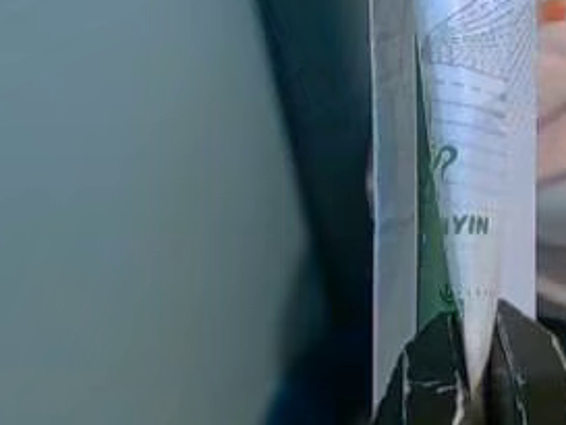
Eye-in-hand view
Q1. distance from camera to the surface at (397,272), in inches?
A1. 5.1 in

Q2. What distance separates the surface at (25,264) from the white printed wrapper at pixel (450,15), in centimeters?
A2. 40.8 cm

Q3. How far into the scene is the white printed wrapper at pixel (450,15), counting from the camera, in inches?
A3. 4.0 in

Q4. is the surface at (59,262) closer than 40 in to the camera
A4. yes

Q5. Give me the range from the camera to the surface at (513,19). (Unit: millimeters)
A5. 104 mm

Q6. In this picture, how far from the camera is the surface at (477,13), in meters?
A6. 0.102 m

